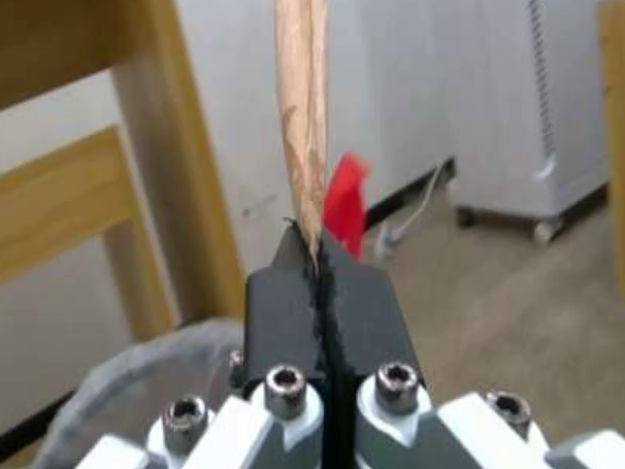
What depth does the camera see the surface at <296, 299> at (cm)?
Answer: 11.6 cm.
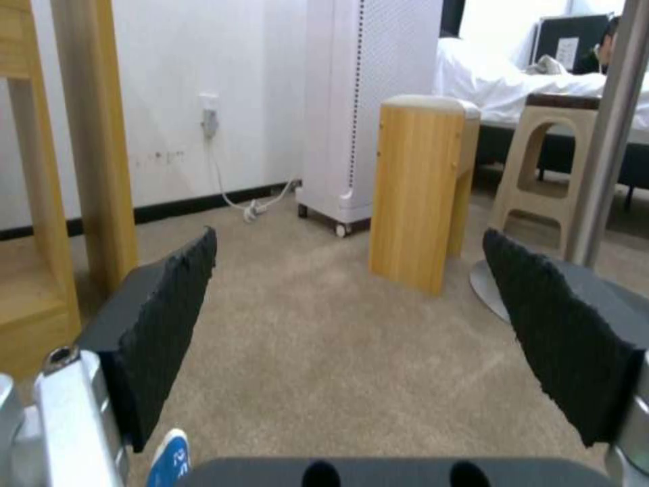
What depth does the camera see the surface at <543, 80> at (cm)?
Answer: 180.0 cm.
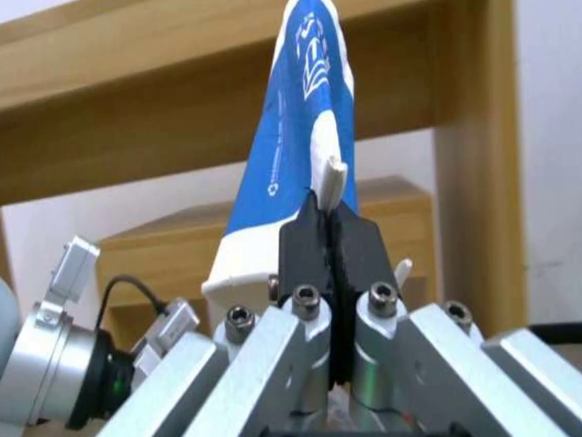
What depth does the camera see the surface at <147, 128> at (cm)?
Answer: 90.2 cm.
